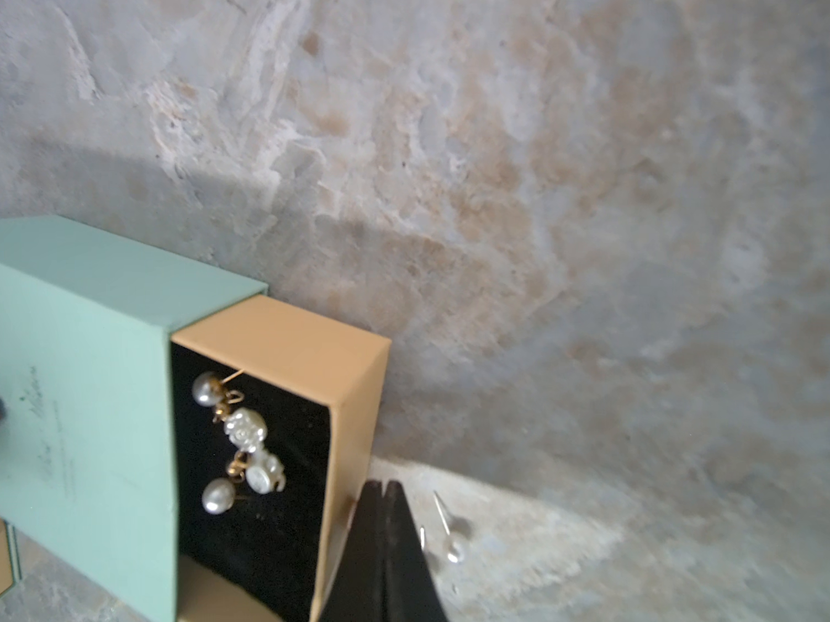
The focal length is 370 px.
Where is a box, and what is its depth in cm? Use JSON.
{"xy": [84, 324], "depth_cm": 8.9}
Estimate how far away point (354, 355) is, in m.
0.087
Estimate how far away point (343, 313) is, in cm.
10.4
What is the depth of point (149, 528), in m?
0.101
